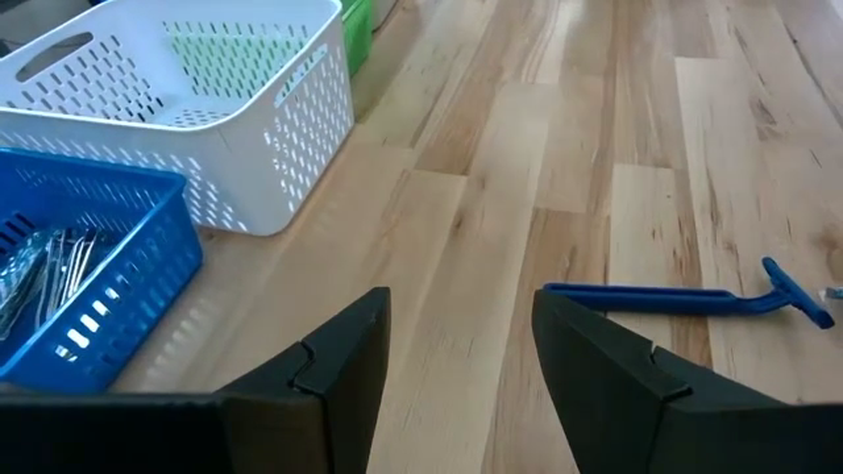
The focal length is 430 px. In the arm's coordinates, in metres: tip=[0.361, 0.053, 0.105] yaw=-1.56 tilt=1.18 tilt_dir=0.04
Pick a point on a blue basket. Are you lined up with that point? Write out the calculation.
Blue basket: at (59, 191)
Where the gripper would land, going straight down: (464, 455)
Error right in the picture: about -0.236 m
Error up in the picture: about 0.140 m
Picture right, in the arm's axes = (cos(yaw), sin(yaw)) = (cos(-1.56), sin(-1.56)) = (0.011, -1.000)
Picture up, in the arm's axes = (-sin(yaw), cos(yaw)) = (1.000, 0.011)
Move = error right * picture right + error up * picture up = -0.236 * (0.011, -1.000) + 0.140 * (1.000, 0.011) = (0.137, 0.238) m
New position = tip + move = (0.361, 0.053) + (0.137, 0.238) = (0.498, 0.291) m
Distance to move = sqrt(0.137^2 + 0.238^2) = 0.275 m
Lined up (within 0.02 m)? 0.275 >= 0.02, so no
